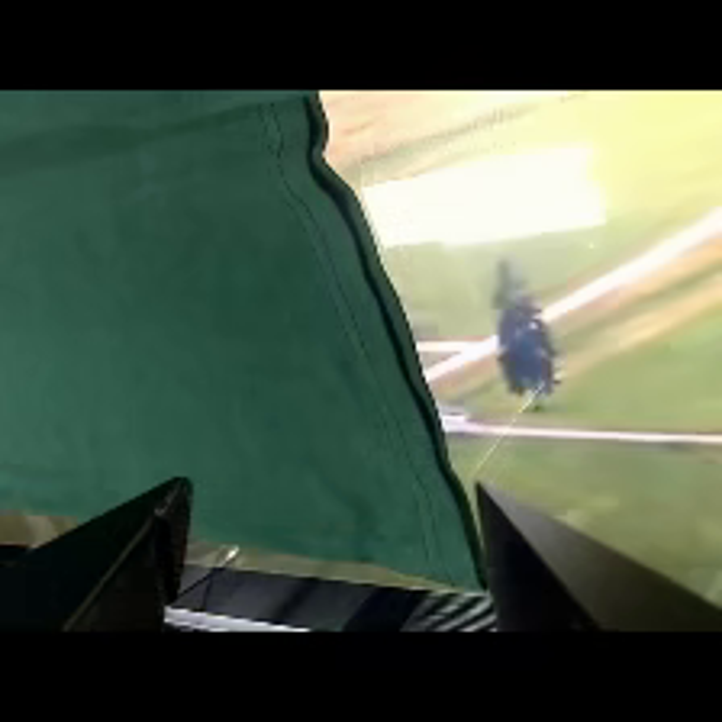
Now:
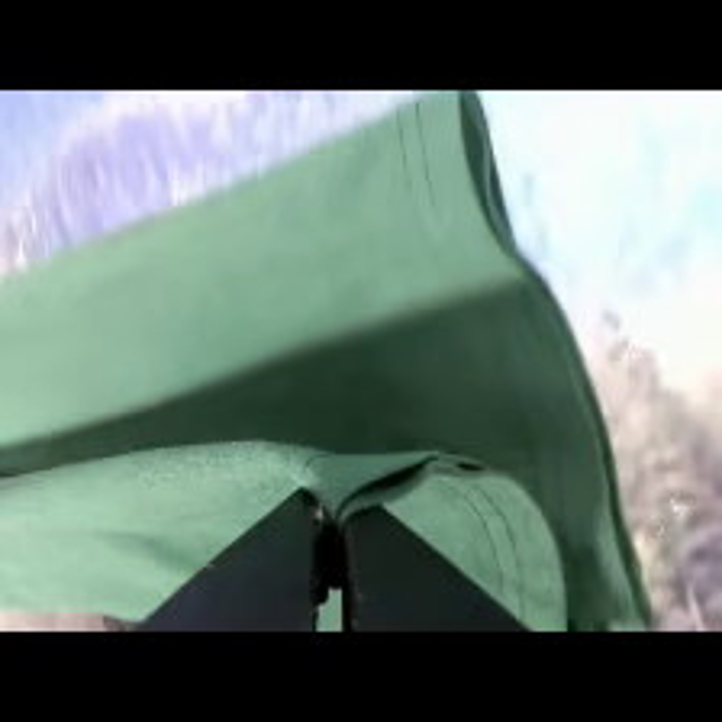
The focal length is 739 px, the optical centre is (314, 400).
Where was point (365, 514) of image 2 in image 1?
moved
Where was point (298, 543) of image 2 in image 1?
on the gripper
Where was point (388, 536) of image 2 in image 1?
on the gripper
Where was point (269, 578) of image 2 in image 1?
on the gripper
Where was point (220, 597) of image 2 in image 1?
on the gripper
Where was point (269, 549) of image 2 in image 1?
on the gripper
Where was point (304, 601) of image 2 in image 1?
on the gripper
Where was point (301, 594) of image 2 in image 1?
on the gripper
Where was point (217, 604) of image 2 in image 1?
on the gripper
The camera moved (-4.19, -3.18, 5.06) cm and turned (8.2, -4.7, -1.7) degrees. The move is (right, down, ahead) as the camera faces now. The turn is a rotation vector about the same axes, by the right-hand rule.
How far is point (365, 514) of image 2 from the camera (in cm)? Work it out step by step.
Match in image 1: it moved, so can't triangulate
Depth ≈ 17.2 cm
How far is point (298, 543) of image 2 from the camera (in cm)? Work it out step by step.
Match in image 1: it moves with the camera, so can't triangulate
Depth ≈ 15.1 cm
